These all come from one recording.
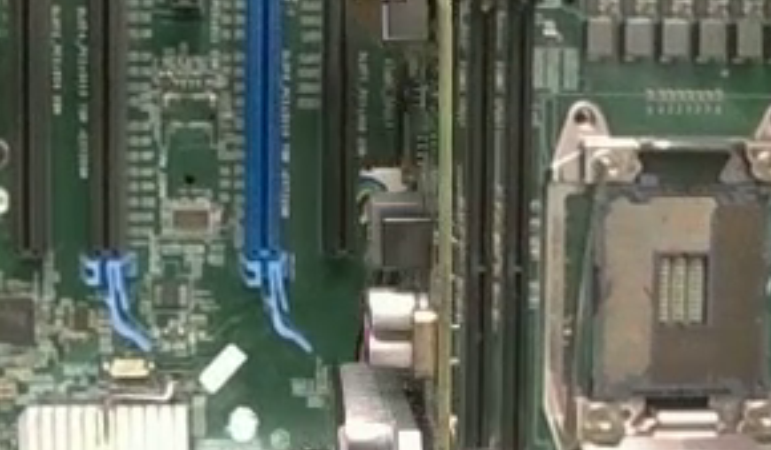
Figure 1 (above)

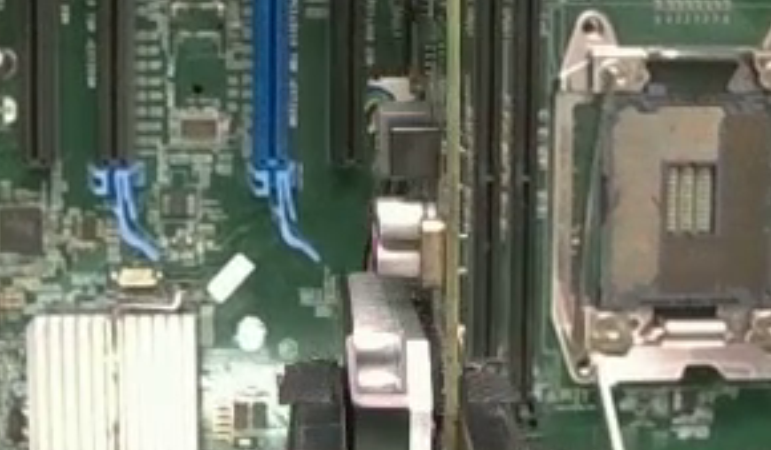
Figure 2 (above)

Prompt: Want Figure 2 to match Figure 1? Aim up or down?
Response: up

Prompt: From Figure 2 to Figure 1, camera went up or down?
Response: up

